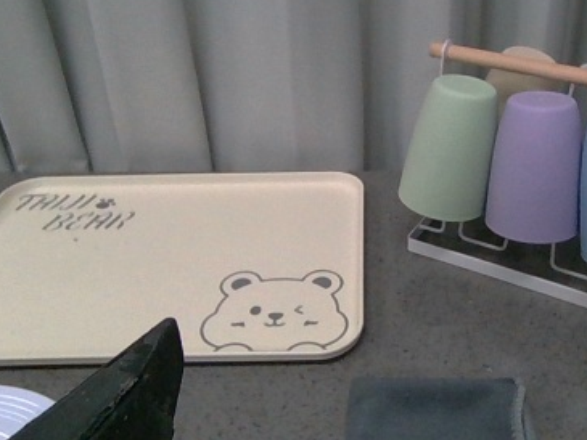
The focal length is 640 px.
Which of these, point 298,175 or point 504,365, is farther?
point 298,175

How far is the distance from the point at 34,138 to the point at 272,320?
38.7 cm

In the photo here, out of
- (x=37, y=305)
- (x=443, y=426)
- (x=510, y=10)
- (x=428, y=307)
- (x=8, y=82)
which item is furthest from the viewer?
(x=8, y=82)

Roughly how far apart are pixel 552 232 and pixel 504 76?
136 millimetres

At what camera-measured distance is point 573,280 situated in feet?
1.708

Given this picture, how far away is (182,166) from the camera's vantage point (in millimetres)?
749

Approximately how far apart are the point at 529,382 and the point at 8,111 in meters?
0.598

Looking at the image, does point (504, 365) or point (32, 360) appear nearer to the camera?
point (504, 365)

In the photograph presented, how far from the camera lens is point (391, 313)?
0.522 metres

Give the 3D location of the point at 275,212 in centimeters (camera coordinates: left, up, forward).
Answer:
(1.6, 0.8, 66.6)

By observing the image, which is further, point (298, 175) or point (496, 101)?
point (298, 175)

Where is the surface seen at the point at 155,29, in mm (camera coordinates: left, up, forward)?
(136, 191, 653)

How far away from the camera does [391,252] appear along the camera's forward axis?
0.593 m

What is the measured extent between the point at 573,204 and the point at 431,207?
0.116 m

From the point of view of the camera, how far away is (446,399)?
42.7 cm

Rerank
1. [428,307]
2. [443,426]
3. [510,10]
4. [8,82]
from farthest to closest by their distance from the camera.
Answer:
1. [8,82]
2. [510,10]
3. [428,307]
4. [443,426]

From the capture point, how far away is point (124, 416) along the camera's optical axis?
0.084 metres

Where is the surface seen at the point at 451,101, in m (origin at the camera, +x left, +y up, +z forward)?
(-0.125, 0.093, 0.492)

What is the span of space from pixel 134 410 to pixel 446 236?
0.529m

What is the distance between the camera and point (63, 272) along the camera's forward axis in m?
0.611

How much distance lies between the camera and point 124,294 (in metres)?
0.575

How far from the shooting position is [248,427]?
1.449ft

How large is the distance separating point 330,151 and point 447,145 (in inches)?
9.32
